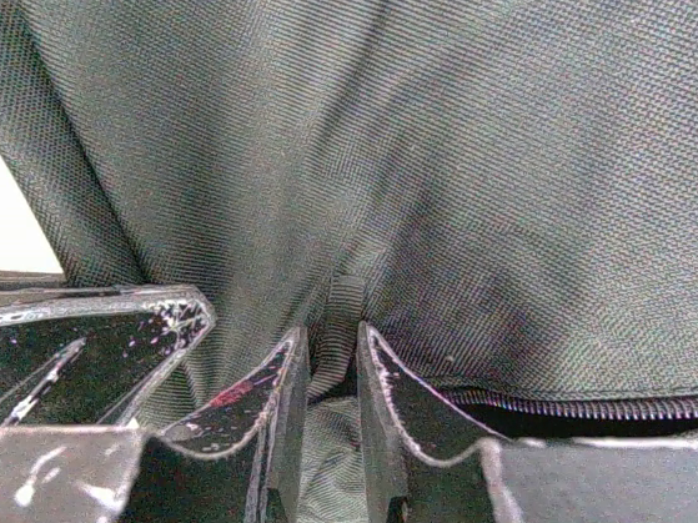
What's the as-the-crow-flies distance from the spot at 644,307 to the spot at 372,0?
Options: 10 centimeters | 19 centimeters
10 centimeters
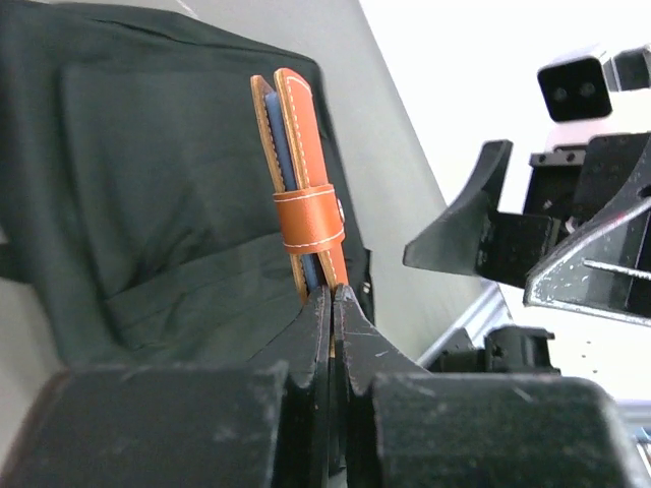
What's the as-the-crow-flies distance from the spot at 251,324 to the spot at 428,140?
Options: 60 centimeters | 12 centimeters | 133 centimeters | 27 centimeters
60 centimeters
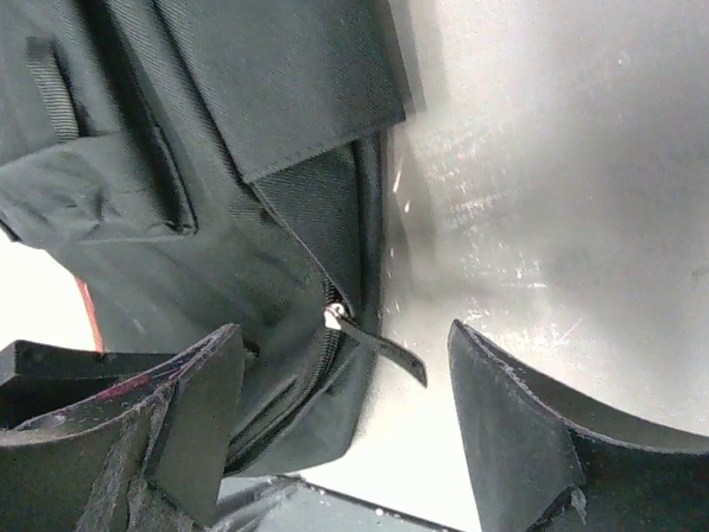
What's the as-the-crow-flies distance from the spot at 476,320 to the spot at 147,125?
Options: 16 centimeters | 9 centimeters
16 centimeters
